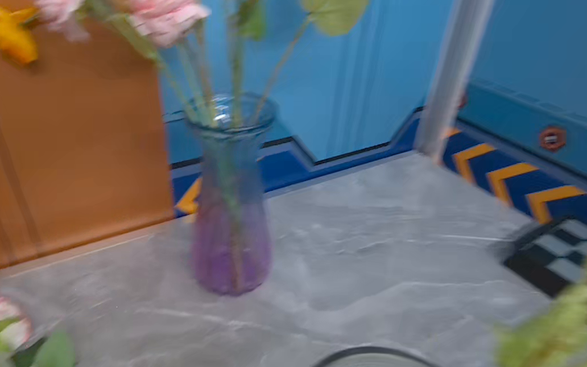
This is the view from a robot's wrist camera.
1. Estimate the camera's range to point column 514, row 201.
78.3 centimeters
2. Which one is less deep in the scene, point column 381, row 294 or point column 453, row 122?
Point column 381, row 294
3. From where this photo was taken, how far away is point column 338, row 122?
74.9 centimeters
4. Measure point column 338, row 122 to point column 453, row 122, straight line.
28.4 centimeters
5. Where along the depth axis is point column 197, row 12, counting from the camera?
38.8 centimeters
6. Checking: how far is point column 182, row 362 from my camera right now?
39.7 centimeters
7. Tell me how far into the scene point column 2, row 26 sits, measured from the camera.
37.5 centimeters
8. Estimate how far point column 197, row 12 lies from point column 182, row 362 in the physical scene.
34.3 centimeters
